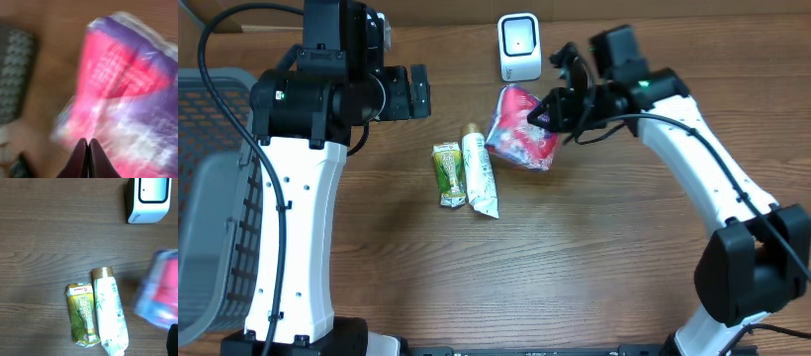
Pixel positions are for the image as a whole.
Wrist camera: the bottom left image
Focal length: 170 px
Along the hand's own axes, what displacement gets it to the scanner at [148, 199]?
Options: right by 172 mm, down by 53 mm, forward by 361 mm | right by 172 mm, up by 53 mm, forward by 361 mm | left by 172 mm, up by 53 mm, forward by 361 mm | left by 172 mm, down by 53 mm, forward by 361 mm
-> right by 172 mm, up by 53 mm, forward by 361 mm
